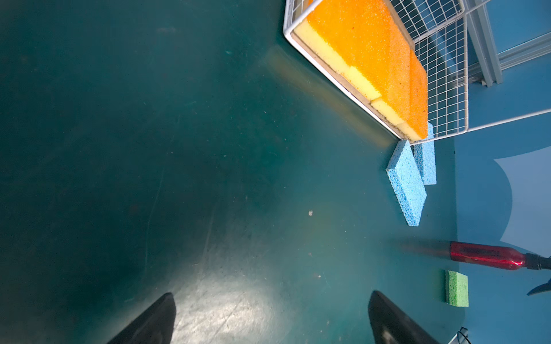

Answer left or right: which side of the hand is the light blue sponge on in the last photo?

right

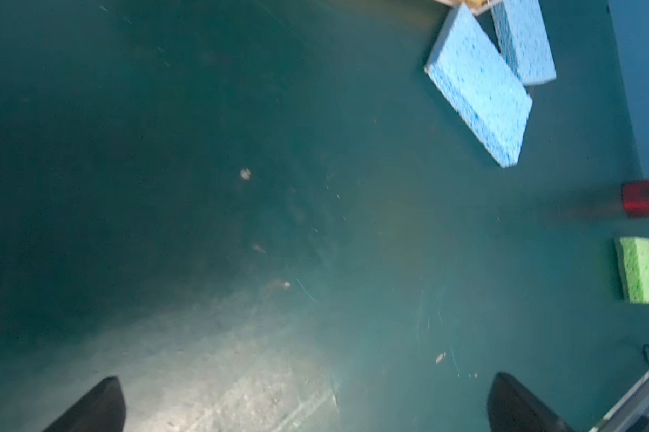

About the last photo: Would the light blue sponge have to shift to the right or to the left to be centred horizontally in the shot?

left

